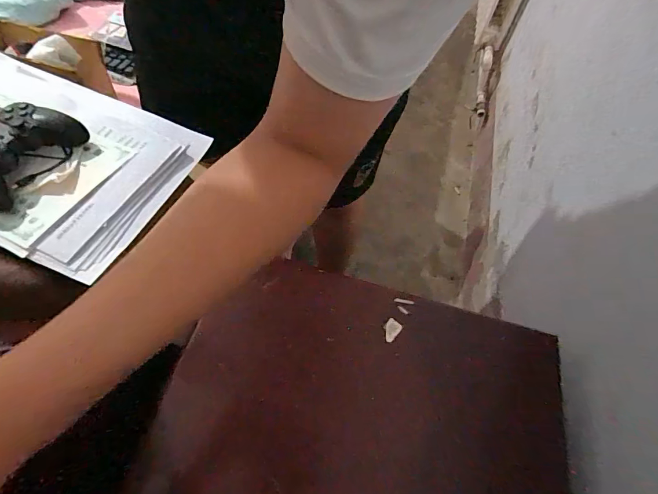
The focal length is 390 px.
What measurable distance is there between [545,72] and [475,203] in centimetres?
48.4

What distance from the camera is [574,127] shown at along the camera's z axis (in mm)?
792

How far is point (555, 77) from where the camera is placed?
931 mm

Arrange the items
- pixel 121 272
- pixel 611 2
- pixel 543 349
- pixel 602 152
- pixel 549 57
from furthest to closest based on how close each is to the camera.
1. pixel 549 57
2. pixel 611 2
3. pixel 602 152
4. pixel 543 349
5. pixel 121 272

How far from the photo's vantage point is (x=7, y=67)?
0.57 m

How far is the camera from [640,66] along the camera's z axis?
0.66 metres

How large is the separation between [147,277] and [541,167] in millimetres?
885

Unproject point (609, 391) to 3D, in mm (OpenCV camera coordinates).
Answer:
(407, 208, 580)

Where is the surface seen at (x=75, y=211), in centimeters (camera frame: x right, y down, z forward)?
(-30.4, -4.3, 46.8)

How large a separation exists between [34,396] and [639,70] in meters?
0.90

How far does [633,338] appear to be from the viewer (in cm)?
51.0

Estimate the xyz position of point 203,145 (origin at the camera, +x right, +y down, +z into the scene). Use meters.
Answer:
(-0.182, -0.148, 0.562)

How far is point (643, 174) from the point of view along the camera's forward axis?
1.785 ft

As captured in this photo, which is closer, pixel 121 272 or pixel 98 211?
pixel 121 272

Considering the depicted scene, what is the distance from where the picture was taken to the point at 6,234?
0.44m

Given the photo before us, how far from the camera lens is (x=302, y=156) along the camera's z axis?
0.919 ft

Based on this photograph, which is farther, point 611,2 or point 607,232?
point 611,2

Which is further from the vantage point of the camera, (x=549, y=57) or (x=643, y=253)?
(x=549, y=57)

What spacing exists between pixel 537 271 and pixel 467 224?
0.57m

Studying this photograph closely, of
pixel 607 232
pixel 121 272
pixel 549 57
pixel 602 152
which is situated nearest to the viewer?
pixel 121 272

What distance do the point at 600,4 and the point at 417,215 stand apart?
2.871 feet

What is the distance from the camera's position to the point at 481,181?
54.67 inches

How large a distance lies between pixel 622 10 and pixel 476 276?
0.70 meters
